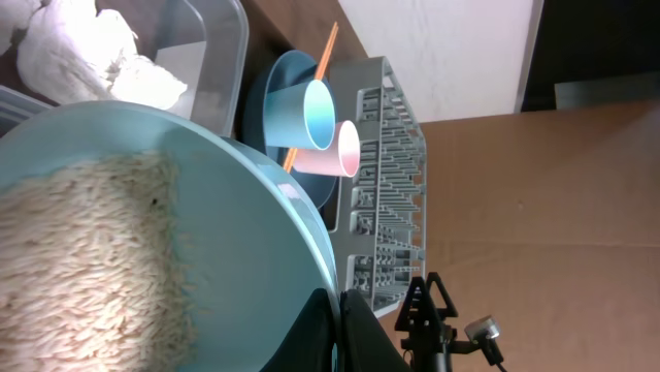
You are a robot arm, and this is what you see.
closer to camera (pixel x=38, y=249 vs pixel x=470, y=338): Pixel x=38, y=249.
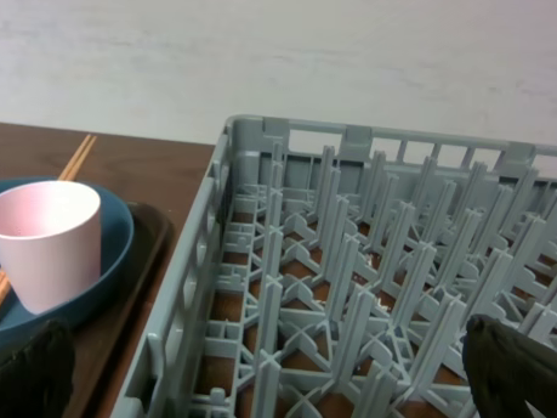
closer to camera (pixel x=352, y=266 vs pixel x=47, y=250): Pixel x=47, y=250.
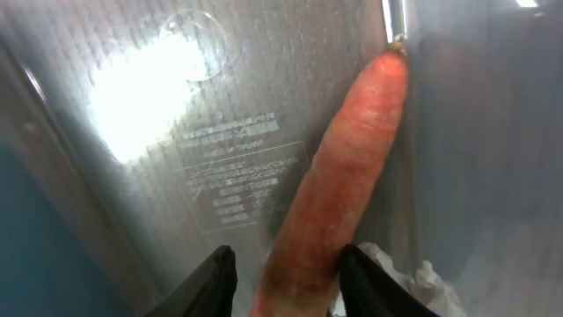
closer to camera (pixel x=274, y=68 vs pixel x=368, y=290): Pixel x=368, y=290.
